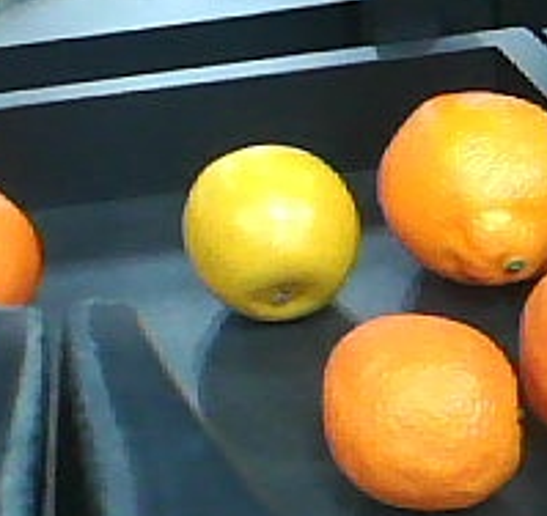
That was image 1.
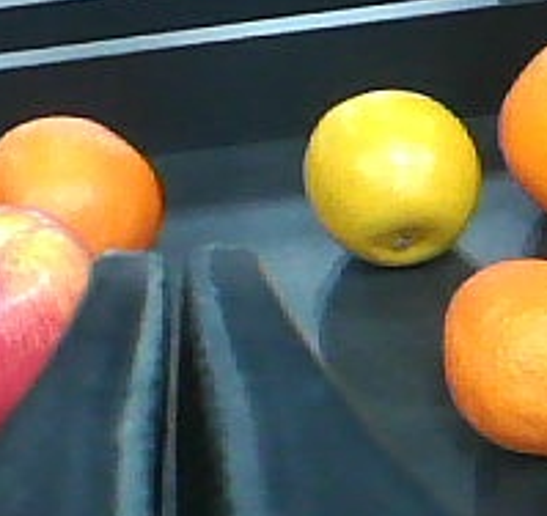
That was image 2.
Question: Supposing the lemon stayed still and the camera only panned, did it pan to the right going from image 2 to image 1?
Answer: yes

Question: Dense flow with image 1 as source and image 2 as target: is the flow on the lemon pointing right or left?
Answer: right

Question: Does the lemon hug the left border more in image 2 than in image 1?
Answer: no

